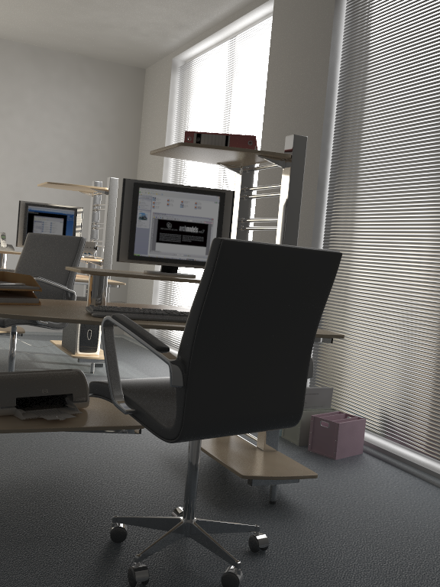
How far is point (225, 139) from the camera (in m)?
3.121
